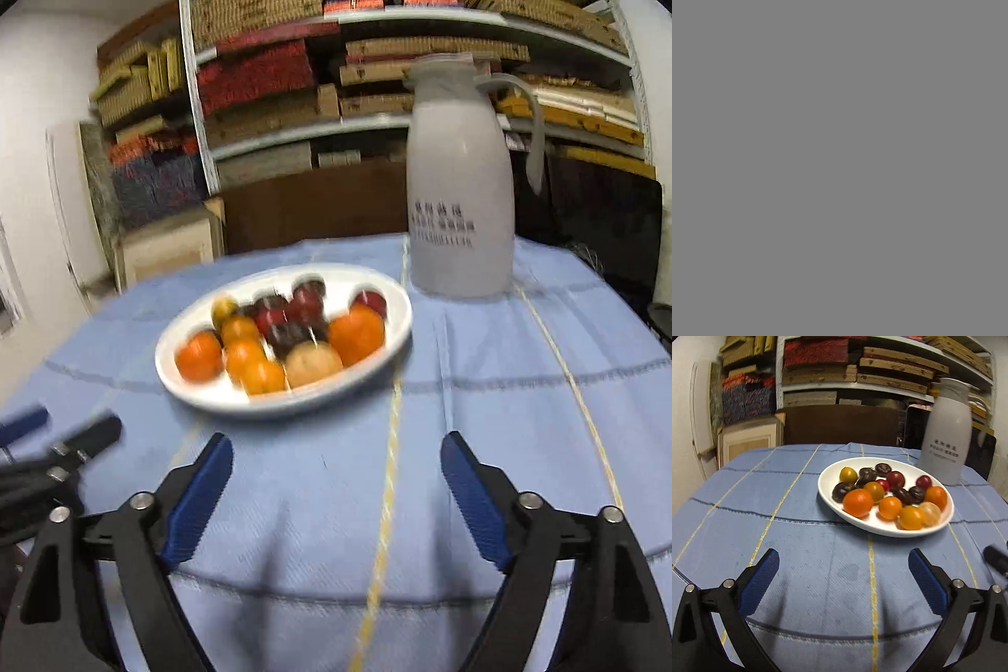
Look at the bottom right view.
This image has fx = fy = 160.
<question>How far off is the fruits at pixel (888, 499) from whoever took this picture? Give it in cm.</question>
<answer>about 23.0 centimeters</answer>
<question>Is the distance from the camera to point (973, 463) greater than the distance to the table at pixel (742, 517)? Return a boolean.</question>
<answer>true</answer>
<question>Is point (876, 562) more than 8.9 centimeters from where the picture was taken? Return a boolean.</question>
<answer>true</answer>
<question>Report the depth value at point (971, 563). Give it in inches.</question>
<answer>about 6.7 inches</answer>
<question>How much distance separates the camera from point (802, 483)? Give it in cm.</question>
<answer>about 34.2 centimeters</answer>
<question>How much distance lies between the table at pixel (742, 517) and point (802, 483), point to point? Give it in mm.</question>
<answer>about 150 millimeters</answer>
